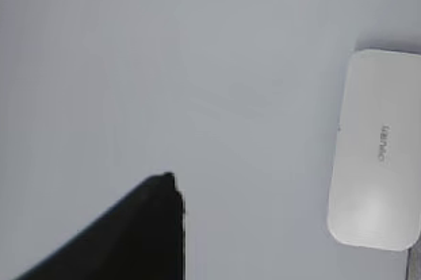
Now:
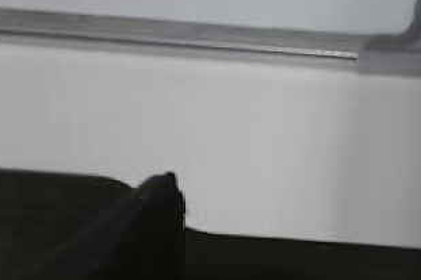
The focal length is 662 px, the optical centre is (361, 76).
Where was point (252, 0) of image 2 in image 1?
out of view
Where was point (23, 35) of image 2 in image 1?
out of view
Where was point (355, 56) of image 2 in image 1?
out of view
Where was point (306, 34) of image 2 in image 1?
out of view
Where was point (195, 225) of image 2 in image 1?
out of view
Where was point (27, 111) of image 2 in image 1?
out of view
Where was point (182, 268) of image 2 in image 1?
on the gripper
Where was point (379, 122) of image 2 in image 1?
out of view
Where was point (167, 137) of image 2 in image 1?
out of view
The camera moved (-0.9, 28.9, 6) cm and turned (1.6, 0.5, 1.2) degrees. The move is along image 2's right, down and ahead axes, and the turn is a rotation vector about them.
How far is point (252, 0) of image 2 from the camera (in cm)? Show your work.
Same point in image 1: out of view, so can't triangulate
Estimated depth ≈ 35.1 cm
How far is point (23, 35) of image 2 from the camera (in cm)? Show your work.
Same point in image 1: out of view, so can't triangulate
Estimated depth ≈ 34.9 cm
